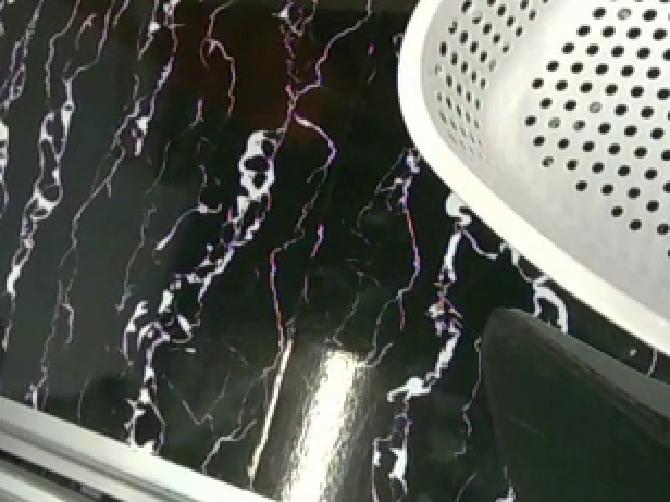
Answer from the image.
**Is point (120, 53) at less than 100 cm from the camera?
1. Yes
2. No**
1

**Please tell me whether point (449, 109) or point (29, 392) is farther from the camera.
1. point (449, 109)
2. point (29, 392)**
2

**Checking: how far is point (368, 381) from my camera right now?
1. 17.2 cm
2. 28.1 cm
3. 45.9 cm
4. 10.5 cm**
3

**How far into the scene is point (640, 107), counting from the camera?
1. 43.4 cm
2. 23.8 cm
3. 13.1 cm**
1

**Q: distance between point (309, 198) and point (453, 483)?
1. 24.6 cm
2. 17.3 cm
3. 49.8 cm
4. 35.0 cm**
2

